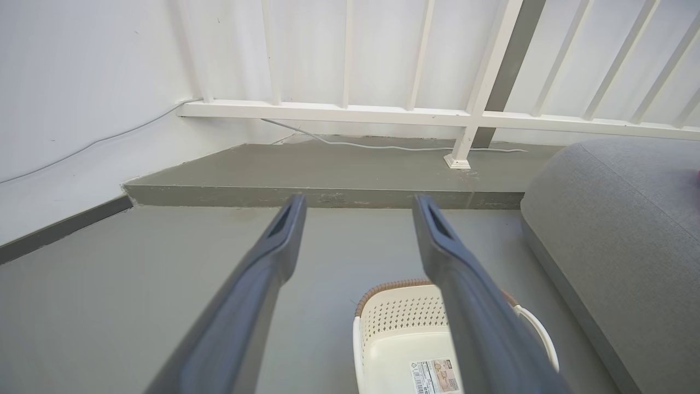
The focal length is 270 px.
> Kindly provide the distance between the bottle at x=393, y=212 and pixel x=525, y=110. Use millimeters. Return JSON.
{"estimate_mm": null}
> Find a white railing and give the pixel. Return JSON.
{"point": [328, 113]}
